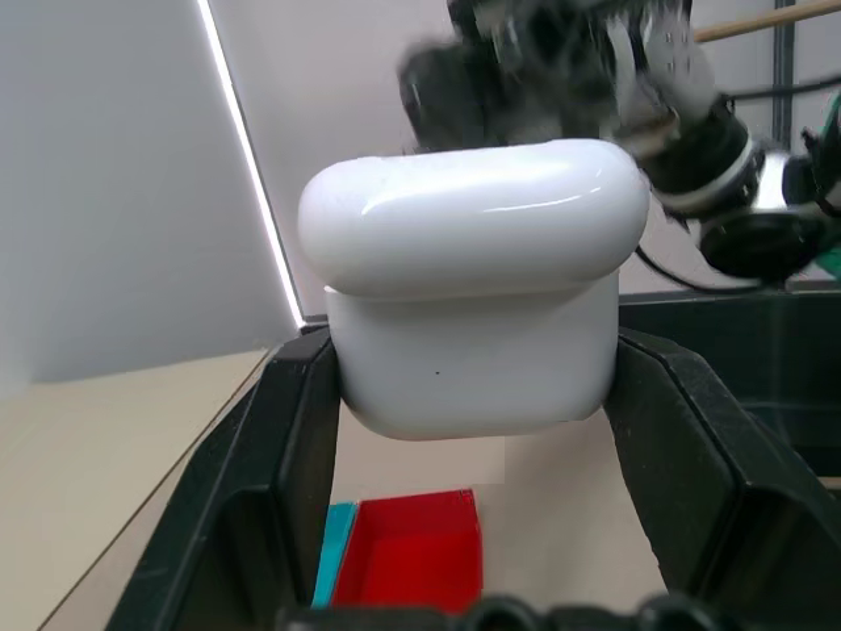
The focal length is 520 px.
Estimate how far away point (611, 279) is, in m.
0.084
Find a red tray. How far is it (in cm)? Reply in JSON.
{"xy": [413, 555], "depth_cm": 32.0}
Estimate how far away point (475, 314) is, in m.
0.085
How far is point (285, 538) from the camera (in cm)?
6.4
